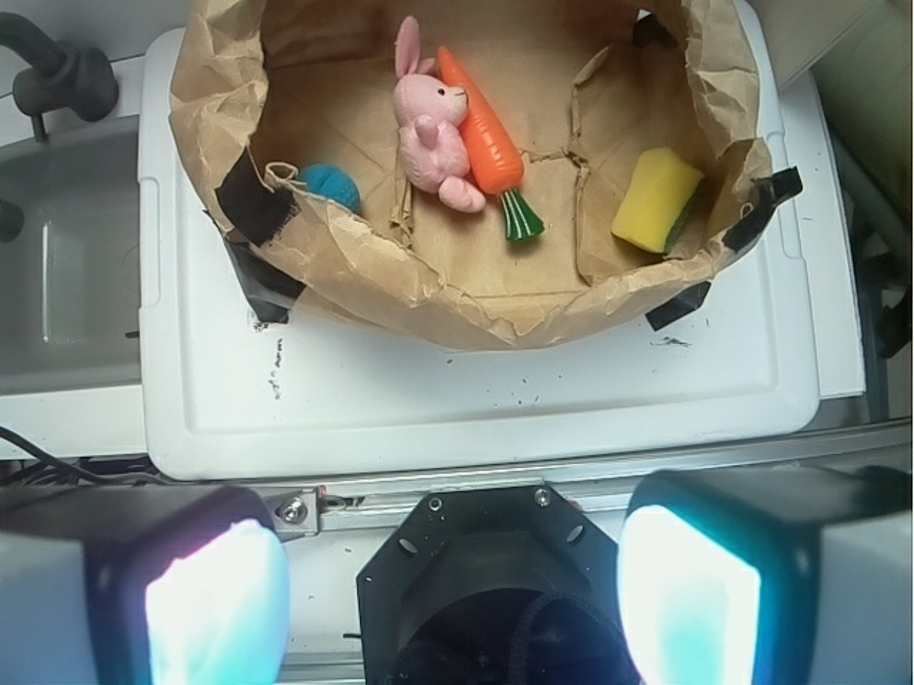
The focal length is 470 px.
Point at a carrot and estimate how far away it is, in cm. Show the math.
Location: (484, 144)
Edges: (466, 72), (520, 241)
Size in the image = sqrt((520 - 466)**2 + (241 - 72)**2) = 177 px
Physical size ~ 10.6 cm
Depth = focal length * physical size / size in the image = 470 * 10.6 / 177 = 28.1 cm
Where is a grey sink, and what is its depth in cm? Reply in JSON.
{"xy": [72, 271], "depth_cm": 34.8}
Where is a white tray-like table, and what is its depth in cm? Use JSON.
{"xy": [471, 400], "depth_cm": 28.0}
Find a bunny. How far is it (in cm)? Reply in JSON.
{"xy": [429, 123], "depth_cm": 23.6}
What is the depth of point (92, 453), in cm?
29.8
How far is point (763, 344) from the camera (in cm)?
27.9
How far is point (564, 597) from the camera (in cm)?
19.2
